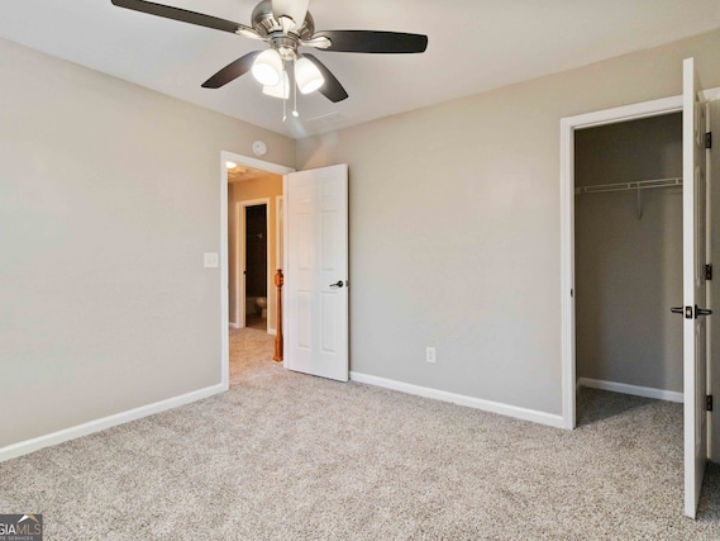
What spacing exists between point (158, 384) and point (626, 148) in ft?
13.9

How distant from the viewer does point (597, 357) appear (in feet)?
11.4

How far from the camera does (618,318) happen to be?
11.0 ft

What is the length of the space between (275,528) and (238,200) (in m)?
5.48

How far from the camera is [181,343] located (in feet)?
10.3

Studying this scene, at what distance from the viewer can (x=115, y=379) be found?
9.02 feet

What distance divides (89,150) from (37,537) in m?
2.17

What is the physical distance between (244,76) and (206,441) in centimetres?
243

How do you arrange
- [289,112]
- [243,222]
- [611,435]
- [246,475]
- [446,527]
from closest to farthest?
[446,527] < [246,475] < [611,435] < [289,112] < [243,222]

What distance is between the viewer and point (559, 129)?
101 inches

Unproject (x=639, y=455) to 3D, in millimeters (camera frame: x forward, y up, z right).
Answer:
(2199, -1055, 1599)

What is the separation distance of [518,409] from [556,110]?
209 centimetres

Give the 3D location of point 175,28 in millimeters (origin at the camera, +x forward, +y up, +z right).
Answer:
(2152, 1321, -1007)

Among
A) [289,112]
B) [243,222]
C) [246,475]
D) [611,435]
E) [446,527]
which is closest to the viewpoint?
[446,527]

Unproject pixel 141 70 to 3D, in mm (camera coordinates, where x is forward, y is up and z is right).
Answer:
(2631, 1334, -1457)

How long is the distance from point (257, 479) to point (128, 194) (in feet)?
6.93

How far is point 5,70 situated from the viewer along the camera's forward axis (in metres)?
2.26

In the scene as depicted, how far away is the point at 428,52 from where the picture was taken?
7.74 feet

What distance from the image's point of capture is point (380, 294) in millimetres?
3507

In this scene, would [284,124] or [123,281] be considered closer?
[123,281]

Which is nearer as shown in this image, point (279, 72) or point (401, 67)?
point (279, 72)

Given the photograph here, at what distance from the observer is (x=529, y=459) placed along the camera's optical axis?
7.19ft

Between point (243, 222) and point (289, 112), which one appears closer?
point (289, 112)
